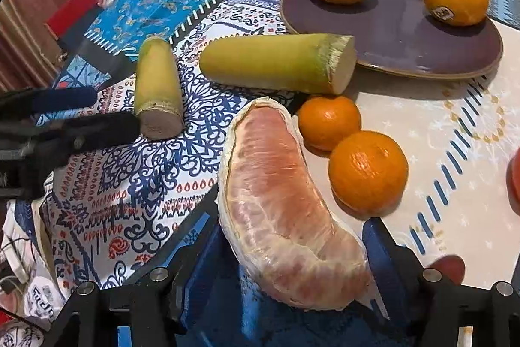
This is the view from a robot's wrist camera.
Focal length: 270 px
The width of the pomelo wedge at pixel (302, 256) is 0.04 m.
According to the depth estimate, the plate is 0.18 m from the camera.
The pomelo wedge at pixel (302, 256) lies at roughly 0.10 m from the camera.
